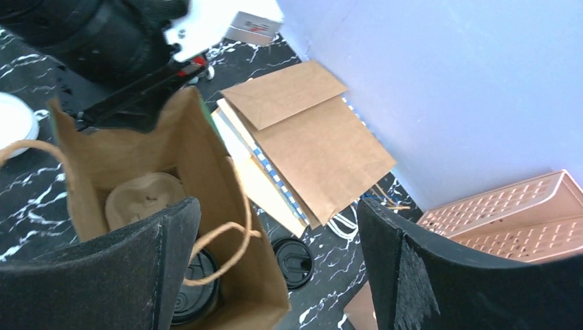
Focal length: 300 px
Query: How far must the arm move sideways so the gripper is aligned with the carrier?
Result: Left 7.0 inches.
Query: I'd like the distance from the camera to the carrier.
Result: 14.8 inches.
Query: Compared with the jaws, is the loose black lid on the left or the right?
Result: Right.
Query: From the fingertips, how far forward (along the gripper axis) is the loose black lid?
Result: 4.6 inches.
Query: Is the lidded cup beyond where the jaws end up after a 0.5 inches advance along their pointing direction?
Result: Yes.
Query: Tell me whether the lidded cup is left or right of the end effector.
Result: Left.
